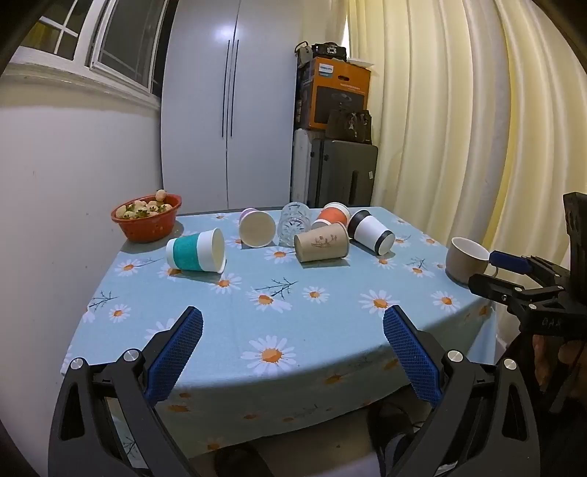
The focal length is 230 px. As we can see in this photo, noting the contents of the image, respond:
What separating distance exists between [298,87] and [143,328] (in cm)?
182.7

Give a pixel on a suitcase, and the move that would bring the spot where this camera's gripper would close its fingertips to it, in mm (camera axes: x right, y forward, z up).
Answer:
[341, 176], offset (291, 1211, 462)

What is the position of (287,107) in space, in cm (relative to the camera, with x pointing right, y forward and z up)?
(-5.3, 150.4, 105.4)

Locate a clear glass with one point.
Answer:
(293, 222)

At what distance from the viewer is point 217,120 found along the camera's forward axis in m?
1.405

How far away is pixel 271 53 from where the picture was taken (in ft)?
4.088

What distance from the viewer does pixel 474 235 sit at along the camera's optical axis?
74.9 centimetres

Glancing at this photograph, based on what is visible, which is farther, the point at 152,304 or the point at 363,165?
the point at 363,165

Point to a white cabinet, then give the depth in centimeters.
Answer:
[227,102], 136.2 centimeters

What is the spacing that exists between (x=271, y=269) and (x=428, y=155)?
44.02 inches

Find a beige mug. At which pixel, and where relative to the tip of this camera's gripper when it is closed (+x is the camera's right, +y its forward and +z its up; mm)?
(466, 260), offset (329, 210, 6)

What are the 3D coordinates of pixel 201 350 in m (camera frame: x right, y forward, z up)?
(-0.109, 0.231, -0.124)

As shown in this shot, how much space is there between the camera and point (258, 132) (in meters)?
1.539

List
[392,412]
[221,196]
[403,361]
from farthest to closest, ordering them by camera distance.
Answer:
[221,196]
[392,412]
[403,361]

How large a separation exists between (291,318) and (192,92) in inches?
66.64

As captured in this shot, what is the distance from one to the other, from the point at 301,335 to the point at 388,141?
53.41 inches

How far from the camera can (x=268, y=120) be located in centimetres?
151.7

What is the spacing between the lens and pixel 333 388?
0.874ft

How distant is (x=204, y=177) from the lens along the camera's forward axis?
5.166ft

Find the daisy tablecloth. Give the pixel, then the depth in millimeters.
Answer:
[293, 323], 287 millimeters

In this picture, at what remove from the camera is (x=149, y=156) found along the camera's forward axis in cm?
119.9

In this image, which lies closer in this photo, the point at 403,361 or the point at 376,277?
the point at 403,361
